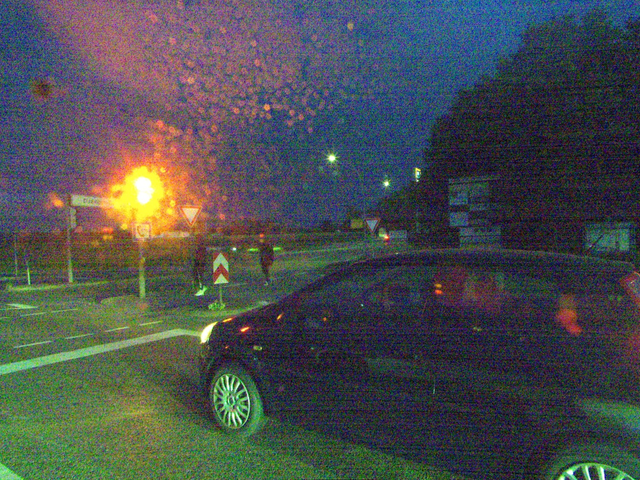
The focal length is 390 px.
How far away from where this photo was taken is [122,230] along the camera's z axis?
1202 cm

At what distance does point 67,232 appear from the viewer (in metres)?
17.8

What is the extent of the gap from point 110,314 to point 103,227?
3.30 meters

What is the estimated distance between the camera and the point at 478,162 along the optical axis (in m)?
24.2

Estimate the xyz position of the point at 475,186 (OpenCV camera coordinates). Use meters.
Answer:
(9.87, -3.24, 24.38)

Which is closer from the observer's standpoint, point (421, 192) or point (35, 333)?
point (35, 333)

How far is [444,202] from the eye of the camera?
27.1 m

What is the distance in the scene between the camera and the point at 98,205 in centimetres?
1866

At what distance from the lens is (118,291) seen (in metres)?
15.0

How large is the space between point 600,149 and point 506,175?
192 inches

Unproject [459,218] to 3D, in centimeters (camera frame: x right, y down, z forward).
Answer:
(905, -132, 2493)

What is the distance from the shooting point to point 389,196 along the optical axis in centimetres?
5487

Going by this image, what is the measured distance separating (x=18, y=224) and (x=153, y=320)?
90.0 ft

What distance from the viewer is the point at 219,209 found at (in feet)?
46.7

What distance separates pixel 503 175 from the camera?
2338cm

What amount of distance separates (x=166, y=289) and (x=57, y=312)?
5.09 m

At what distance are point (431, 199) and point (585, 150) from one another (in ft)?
31.8

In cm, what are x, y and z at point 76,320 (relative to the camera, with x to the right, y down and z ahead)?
(-524, 167, 871)

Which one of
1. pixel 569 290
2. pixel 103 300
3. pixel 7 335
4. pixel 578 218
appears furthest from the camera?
pixel 578 218

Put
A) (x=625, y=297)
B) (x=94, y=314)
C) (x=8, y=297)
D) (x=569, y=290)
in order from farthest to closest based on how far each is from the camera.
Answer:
(x=8, y=297), (x=94, y=314), (x=569, y=290), (x=625, y=297)

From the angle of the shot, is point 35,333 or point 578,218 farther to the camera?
point 578,218

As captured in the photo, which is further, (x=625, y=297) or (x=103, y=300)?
(x=103, y=300)

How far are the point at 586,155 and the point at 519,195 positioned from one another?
416 cm
